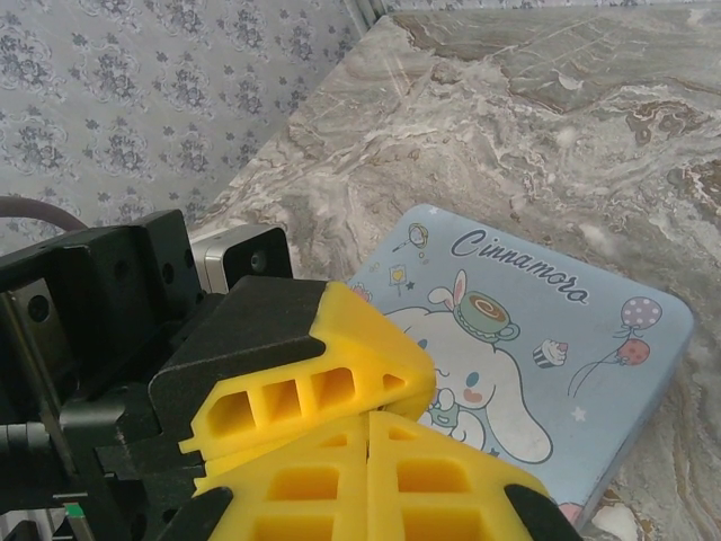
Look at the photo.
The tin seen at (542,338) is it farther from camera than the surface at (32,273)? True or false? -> true
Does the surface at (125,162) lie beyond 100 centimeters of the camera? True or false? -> false
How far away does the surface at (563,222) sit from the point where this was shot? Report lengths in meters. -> 0.330 meters
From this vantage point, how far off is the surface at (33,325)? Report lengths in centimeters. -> 9.6 centimeters
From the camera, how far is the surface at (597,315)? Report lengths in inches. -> 8.2 inches
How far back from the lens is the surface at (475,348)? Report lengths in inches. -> 9.0 inches
